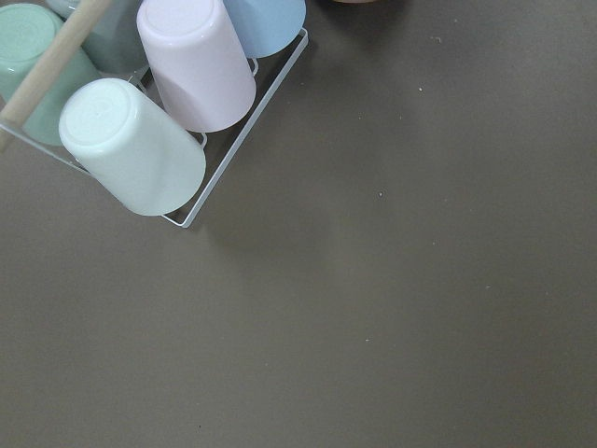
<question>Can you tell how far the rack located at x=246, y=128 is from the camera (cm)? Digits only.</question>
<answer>40.6</answer>
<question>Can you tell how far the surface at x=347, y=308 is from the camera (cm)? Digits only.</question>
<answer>38.4</answer>
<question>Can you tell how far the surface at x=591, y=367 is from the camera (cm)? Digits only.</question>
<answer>36.6</answer>
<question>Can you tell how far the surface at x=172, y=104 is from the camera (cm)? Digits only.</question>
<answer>30.1</answer>
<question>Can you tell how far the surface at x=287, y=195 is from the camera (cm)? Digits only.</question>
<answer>40.3</answer>
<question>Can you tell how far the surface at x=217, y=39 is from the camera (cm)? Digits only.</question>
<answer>27.0</answer>
